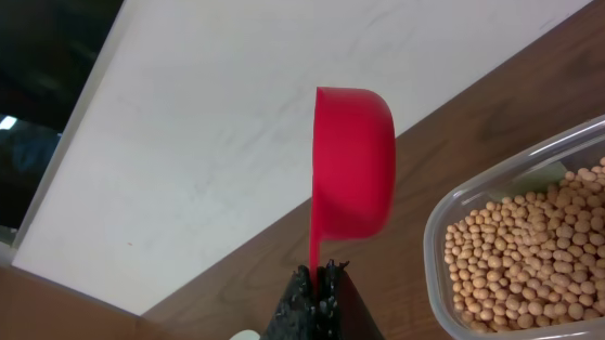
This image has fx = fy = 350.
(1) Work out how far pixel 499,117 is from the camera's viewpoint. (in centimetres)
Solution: I'd say 36.2 centimetres.
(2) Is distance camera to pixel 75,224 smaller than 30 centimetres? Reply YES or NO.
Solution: NO.
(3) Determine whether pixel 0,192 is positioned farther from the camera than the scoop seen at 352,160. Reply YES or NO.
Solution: YES.
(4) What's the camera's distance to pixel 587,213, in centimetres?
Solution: The camera is 19.3 centimetres from pixel 587,213.
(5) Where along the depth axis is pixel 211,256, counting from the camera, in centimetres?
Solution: The depth is 74.7 centimetres.
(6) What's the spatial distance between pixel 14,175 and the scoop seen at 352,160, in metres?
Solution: It comes to 0.951 metres.
